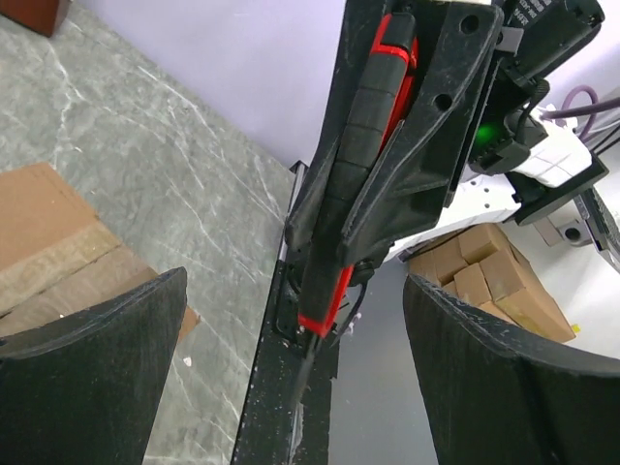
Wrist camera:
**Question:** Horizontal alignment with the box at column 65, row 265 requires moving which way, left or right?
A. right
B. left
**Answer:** B.

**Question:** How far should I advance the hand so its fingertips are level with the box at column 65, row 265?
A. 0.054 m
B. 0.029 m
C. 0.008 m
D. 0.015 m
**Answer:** A.

